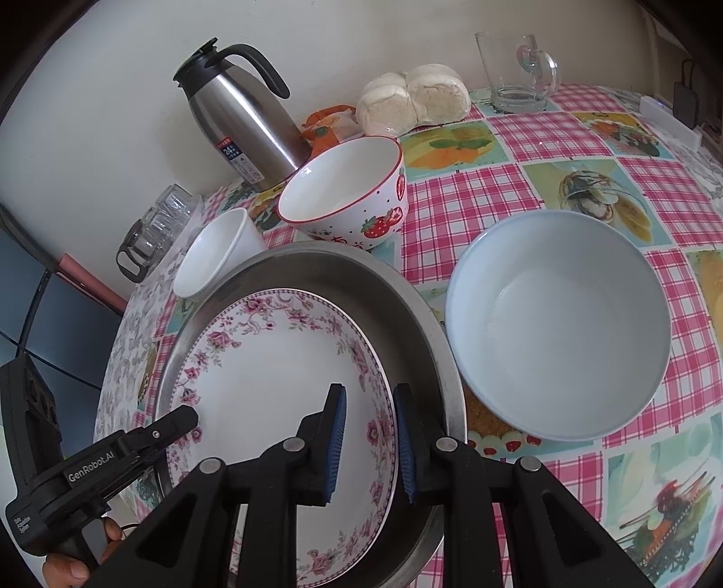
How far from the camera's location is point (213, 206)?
0.490 m

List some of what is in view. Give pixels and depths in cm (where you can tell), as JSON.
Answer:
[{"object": "large pale blue bowl", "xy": [556, 326], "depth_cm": 12.1}, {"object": "steel thermos jug", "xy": [244, 118], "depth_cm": 29.3}, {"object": "plain white bowl", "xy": [212, 258], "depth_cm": 29.8}, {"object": "strawberry-print bowl", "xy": [348, 190], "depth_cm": 26.0}, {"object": "wide steel pan", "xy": [420, 316], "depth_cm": 11.8}, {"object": "glass mug", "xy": [515, 68]}]

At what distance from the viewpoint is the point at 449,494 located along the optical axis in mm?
61

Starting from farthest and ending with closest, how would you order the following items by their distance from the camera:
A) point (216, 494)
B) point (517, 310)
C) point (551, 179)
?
point (551, 179), point (517, 310), point (216, 494)

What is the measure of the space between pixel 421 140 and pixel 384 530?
0.360 metres

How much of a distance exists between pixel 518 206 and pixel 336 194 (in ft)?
0.566

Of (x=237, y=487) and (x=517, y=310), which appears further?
(x=517, y=310)

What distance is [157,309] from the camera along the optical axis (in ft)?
1.337

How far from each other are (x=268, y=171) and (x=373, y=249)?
0.273m

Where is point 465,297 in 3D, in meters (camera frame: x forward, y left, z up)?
(0.125, -0.046, 0.010)

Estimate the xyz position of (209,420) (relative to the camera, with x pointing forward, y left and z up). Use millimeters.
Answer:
(176, 119, -77)

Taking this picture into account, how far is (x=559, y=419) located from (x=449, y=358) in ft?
0.189

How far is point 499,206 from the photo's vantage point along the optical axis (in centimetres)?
19.5

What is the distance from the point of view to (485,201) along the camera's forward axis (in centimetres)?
20.3

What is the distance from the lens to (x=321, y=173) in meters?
0.241

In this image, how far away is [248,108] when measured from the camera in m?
0.287

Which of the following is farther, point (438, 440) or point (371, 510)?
point (371, 510)

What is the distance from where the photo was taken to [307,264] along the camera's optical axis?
0.172 meters
